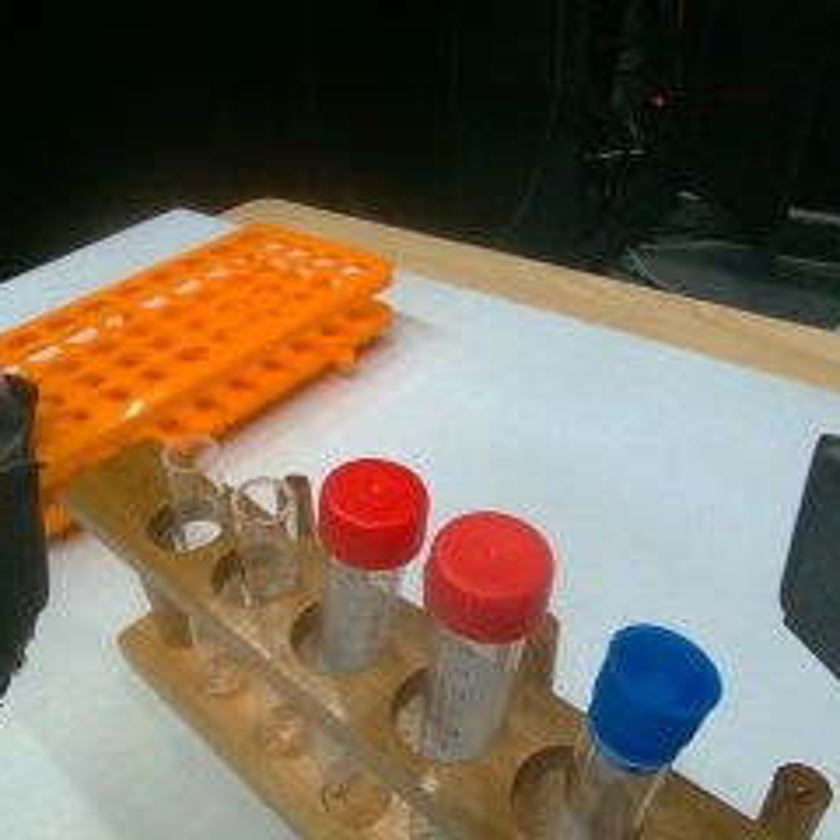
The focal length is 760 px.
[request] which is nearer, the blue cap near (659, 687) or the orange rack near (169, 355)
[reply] The blue cap, I think.
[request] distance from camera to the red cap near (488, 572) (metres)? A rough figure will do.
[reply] That's 0.12 metres.
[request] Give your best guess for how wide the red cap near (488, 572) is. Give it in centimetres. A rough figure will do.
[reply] Approximately 2 centimetres.
